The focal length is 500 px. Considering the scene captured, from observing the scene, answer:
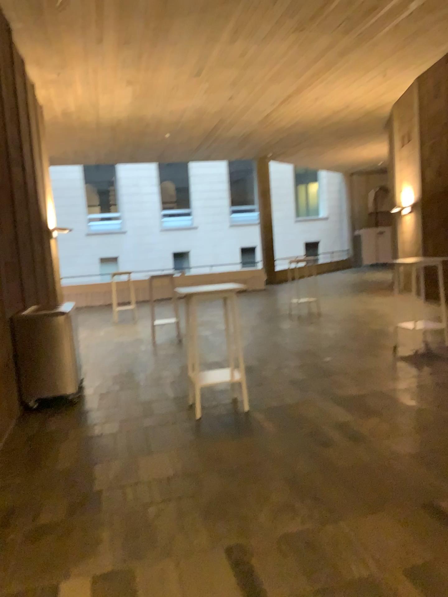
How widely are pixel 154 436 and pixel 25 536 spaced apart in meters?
1.49

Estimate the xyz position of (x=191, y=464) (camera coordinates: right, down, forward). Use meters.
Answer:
(-0.23, 1.25, 3.62)

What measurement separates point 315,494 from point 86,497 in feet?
4.80

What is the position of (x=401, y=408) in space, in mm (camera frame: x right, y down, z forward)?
(1576, 1027, 4406)

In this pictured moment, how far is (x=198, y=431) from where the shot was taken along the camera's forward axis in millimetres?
4262

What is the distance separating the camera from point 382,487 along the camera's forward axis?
10.0 feet

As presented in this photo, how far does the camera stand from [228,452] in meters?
3.78

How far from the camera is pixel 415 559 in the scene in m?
2.36

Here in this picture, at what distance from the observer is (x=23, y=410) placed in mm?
4996

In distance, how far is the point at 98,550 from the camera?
262 centimetres

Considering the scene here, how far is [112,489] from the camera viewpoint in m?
3.30

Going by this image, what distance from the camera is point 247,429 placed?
4234mm

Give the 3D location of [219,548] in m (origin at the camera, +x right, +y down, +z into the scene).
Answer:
(-0.02, 1.31, 2.56)

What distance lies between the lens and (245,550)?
2520 millimetres
